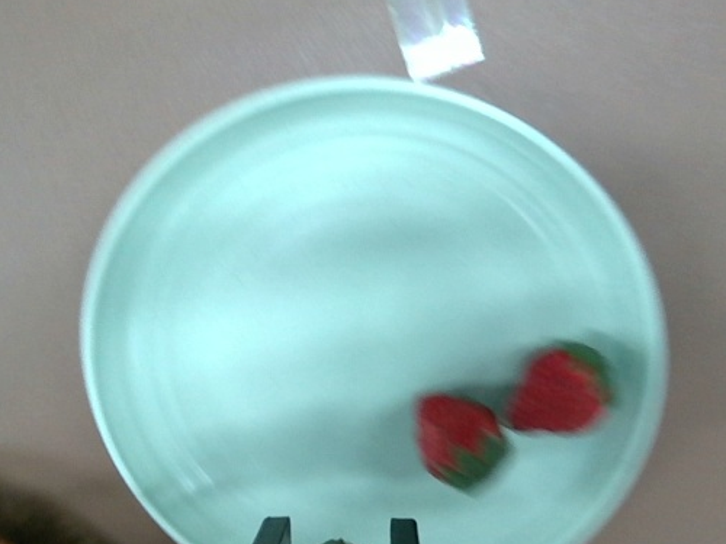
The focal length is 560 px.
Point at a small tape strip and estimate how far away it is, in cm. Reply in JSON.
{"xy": [434, 28], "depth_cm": 18.2}
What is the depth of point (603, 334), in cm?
19.8
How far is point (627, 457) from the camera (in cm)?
20.2
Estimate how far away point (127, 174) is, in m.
0.203
